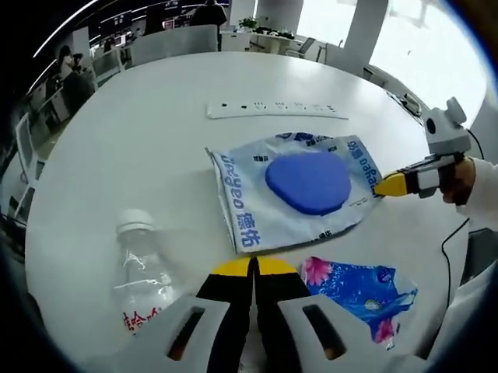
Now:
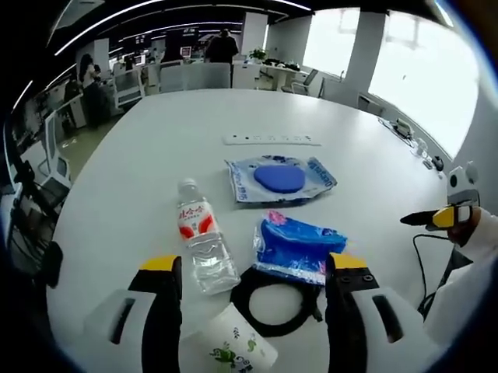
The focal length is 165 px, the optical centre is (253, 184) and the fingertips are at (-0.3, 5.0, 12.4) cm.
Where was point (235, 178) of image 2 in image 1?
[230, 192]
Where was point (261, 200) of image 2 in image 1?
[286, 240]
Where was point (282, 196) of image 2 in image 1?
[324, 226]
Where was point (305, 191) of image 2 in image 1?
[352, 205]
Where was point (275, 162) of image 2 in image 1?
[299, 145]
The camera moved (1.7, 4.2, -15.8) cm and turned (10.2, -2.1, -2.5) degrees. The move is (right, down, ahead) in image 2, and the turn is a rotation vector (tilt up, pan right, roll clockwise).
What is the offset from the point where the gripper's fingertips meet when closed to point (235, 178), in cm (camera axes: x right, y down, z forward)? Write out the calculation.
Match in image 1: (230, 192)
Lens distortion: small
Corrected for the turn = (230, 192) rotated by (-10.2, 2.1, 2.5) degrees = (235, 221)
Parallax in y = 221 − 178 = 43 px
Pixels from centre = 221 − 184 = 37 px
Depth = (focal length × move down − pixels from centre × move ahead) / parallax = (165 × 4.2 − 37 × (-15.8)) / 43 = (693 − (-584.6)) / 43 = 1277.6 / 43 = 29.7 cm
Right of the camera = (x − centre x) × depth / focal length = (235 − 253) × 29.7 / 165 = -3.2 cm
Down from the camera = (y − centre y) × depth / focal length = (178 − 184) × 29.7 / 165 = -1.1 cm
Offset = (right, down, depth) − fingertips = (-3.2, -1.1, 29.7) − (-0.3, 5.0, 12.4) = (-2.9, -6.1, 17.3) cm
Would closing now pinch that exact spot? no
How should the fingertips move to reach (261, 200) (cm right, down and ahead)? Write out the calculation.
Match in image 1: (286, 240)
Lens distortion: small
Corrected for the turn = (286, 240) rotated by (-10.2, 2.1, 2.5) degrees = (292, 278)
Parallax in y = 278 − 200 = 78 px
Pixels from centre = 278 − 184 = 94 px
Depth = (focal length × move down − pixels from centre × move ahead) / parallax = (165 × 4.2 − 94 × (-15.8)) / 78 = (693 − (-1485.2)) / 78 = 2178.2 / 78 = 27.9 cm
Right of the camera ≈ 1.2 cm
Down from the camera ≈ 2.6 cm
Offset = (right, down, depth) − fingertips = (1.2, 2.6, 27.9) − (-0.3, 5.0, 12.4) = (1.5, -2.4, 15.5) cm
Would closing now pinch that exact spot? no
